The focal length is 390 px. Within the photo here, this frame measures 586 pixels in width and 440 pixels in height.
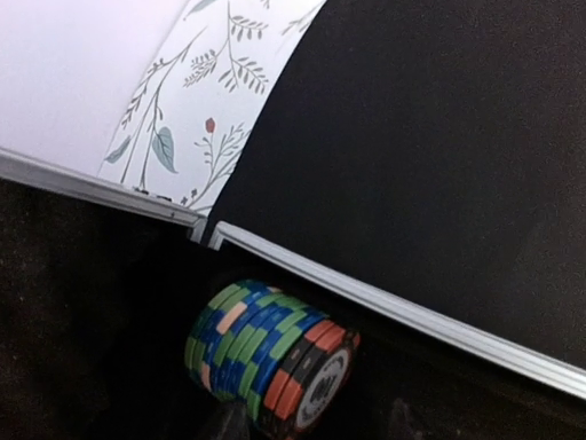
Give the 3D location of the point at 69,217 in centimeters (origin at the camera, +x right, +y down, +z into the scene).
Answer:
(-5.8, -0.1, 9.0)

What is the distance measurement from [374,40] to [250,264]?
0.333 feet

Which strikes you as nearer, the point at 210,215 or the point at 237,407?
the point at 237,407

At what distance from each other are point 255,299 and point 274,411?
0.103 ft

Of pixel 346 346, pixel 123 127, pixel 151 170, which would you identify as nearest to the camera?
pixel 346 346

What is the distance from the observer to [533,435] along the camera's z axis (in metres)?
0.080

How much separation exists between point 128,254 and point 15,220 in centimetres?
4.0

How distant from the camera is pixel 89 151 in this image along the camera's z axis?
0.722 ft

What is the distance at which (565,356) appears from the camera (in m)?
0.091

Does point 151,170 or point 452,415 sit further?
point 151,170

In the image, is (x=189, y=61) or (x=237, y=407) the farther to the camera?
(x=189, y=61)

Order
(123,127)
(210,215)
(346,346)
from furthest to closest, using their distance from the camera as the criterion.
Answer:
(123,127) → (210,215) → (346,346)

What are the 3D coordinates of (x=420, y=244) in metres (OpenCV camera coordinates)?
(0.041, 0.008, 0.121)

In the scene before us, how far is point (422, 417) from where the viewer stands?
9.9 cm

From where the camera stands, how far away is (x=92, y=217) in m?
0.096

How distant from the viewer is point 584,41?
102 mm

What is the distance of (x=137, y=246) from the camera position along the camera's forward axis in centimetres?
11.3

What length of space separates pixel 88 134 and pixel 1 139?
0.056m

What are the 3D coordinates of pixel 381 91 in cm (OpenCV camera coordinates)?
(3.3, -4.9, 13.9)

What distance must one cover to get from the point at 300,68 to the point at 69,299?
0.417 feet

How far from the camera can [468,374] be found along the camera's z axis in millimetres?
94

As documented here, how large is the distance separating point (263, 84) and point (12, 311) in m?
0.137

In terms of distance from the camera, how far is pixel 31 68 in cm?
17.0
